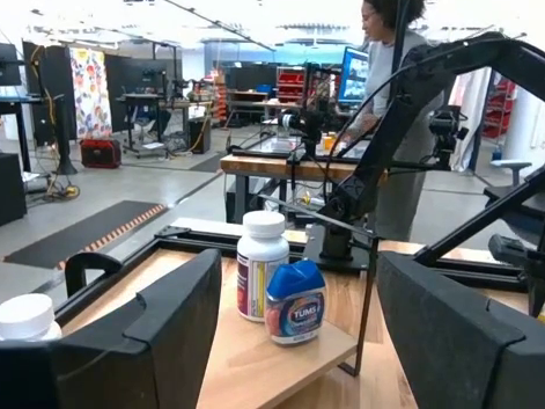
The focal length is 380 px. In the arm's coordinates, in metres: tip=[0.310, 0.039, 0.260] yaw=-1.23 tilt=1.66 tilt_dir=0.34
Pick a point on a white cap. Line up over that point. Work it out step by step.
White cap: at (23, 315)
Spot straight below the gripper: below the image
Gap right in the image ≈ -0.222 m
Gap up in the image ≈ 0.183 m
Image right, in the arm's axes = (cos(yaw), sin(yaw)) = (cos(-1.23), sin(-1.23)) = (0.334, -0.942)
Image up, in the arm's axes = (-sin(yaw), cos(yaw)) = (0.942, 0.334)
Move = gap right × image right + gap up × image up = -0.222 × (0.334, -0.942) + 0.183 × (0.942, 0.334) = (0.098, 0.270) m
Goal = tip + move = (0.310, 0.039) + (0.098, 0.270) = (0.408, 0.309) m
Length of the move = √(0.098² + 0.270²) = 0.287 m
Lined up before the move (within 0.02 m)? 0.287 ≥ 0.02, so no
